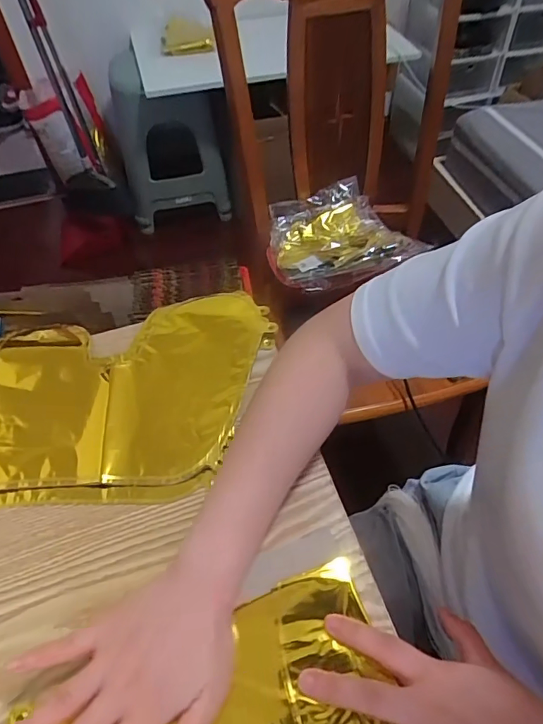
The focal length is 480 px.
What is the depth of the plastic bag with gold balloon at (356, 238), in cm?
95.4
